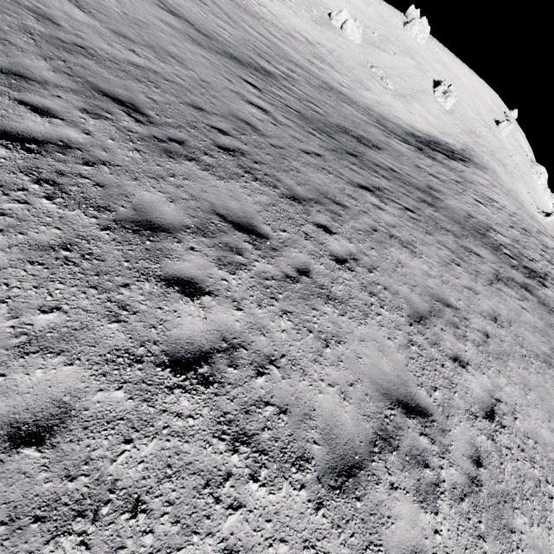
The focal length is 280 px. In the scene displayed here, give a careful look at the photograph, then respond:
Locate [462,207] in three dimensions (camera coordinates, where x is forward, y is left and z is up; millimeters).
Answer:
(17203, -11531, 4328)

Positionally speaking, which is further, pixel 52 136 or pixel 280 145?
pixel 280 145

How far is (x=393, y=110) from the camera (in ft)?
145

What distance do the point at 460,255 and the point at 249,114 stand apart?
960 cm

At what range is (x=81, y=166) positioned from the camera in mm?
4234

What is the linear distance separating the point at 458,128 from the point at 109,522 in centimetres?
7436

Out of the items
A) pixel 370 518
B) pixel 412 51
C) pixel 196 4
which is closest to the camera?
pixel 370 518

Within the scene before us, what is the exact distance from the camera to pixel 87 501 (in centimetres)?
208

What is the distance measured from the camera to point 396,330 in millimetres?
5500

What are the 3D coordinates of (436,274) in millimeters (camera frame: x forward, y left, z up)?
(8344, -4811, 65)

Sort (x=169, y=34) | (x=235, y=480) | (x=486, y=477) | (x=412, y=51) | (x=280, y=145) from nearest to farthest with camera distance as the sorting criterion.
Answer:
(x=235, y=480), (x=486, y=477), (x=280, y=145), (x=169, y=34), (x=412, y=51)

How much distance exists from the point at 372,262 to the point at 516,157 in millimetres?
94296

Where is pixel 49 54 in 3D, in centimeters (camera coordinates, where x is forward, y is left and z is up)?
(604, 496, 484)

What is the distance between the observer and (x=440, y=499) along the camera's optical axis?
3.62 m

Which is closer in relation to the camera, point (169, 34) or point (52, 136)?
point (52, 136)

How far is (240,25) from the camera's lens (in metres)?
24.9

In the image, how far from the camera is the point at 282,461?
293 cm

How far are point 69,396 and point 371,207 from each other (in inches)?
370

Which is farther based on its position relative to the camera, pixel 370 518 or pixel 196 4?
pixel 196 4

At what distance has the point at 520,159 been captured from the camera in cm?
7450

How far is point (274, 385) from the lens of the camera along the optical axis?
344 centimetres

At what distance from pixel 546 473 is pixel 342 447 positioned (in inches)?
188

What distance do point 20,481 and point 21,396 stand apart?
2.04ft
